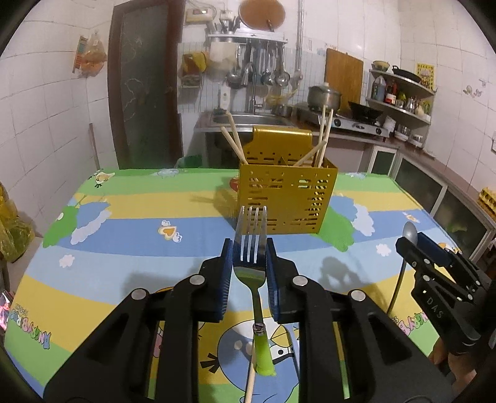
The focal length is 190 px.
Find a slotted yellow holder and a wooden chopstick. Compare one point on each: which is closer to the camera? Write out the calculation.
Slotted yellow holder: pixel (295, 195), depth ≈ 29.0 cm
Wooden chopstick: pixel (236, 150), depth ≈ 24.4 cm
Comparison: 24.4 < 29.0
Answer: wooden chopstick
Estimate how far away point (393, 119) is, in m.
1.466
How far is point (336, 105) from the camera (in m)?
1.126
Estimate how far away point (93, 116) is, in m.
1.167
